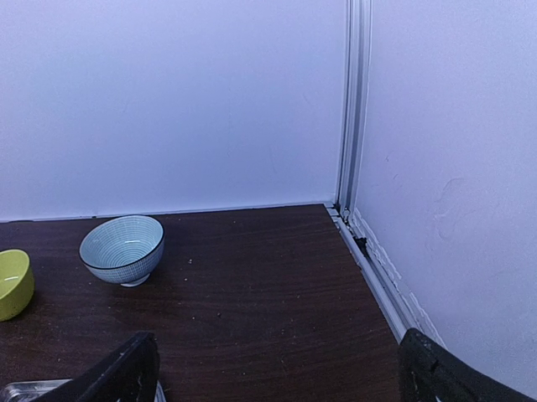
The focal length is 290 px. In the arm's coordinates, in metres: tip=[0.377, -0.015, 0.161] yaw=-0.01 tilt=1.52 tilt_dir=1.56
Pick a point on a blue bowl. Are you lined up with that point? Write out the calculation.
Blue bowl: pixel (122, 248)
Where the gripper would land, going straight down: below the image
Gap right in the image ≈ -0.203 m
Gap up in the image ≈ 0.218 m
Image right, in the arm's axes = (cos(yaw), sin(yaw)) = (cos(-0.01), sin(-0.01)) = (1.000, -0.010)
Image up, in the arm's axes = (-sin(yaw), cos(yaw)) = (0.010, 1.000)
Move = gap right × image right + gap up × image up = -0.203 × (1.000, -0.010) + 0.218 × (0.010, 1.000) = (-0.201, 0.220) m
Goal = tip + move = (0.377, -0.015) + (-0.201, 0.220) = (0.176, 0.205) m
Distance to move = √((-0.201)² + 0.220²) = 0.298 m
Lined up (within 0.02 m)? 0.298 ≥ 0.02, so no
